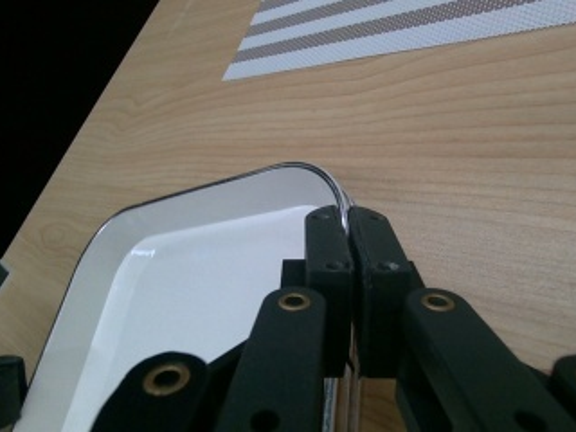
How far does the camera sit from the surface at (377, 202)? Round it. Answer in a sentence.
The distance between the lens and the surface at (377, 202) is 15 cm.
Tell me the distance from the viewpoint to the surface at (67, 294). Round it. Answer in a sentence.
The scene depth at the surface at (67, 294) is 19 cm.
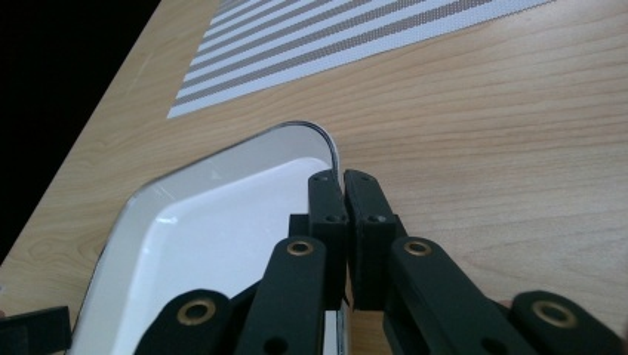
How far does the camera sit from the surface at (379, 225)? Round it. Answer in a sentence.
The distance between the lens and the surface at (379, 225) is 7 cm.
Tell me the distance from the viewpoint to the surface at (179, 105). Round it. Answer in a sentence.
The scene depth at the surface at (179, 105) is 31 cm.
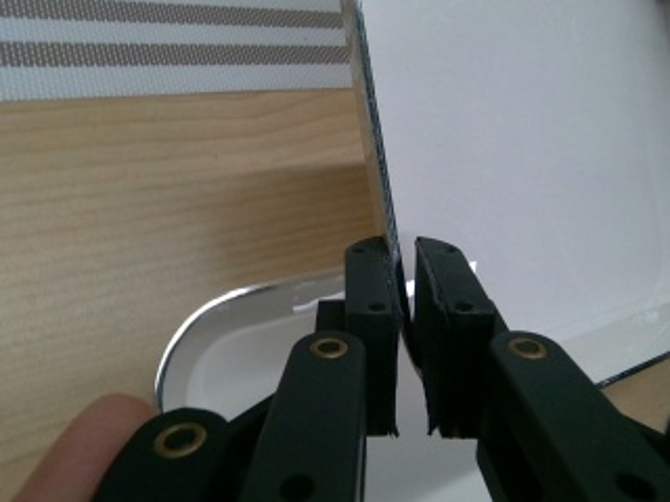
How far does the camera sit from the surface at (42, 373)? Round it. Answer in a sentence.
The distance between the lens and the surface at (42, 373) is 14 cm.
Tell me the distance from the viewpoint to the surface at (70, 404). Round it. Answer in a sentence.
The scene depth at the surface at (70, 404) is 14 cm.
